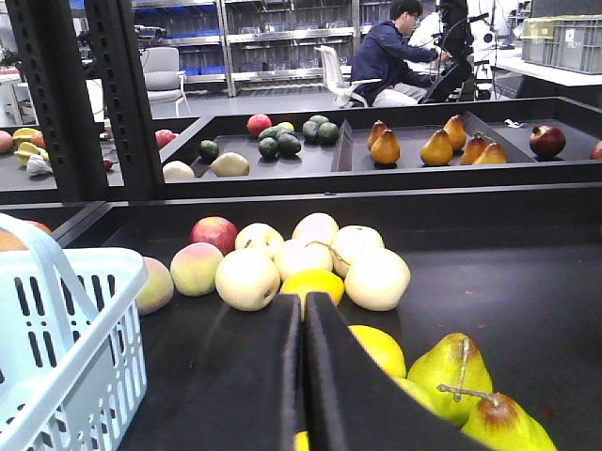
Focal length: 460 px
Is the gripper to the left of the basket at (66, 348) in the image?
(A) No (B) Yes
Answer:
(A) No
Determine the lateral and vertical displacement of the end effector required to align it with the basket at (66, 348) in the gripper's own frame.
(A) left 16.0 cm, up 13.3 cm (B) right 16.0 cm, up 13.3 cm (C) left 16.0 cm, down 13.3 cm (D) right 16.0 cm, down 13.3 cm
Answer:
(C) left 16.0 cm, down 13.3 cm
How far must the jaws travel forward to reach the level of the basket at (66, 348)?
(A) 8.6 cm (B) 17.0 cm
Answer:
(B) 17.0 cm
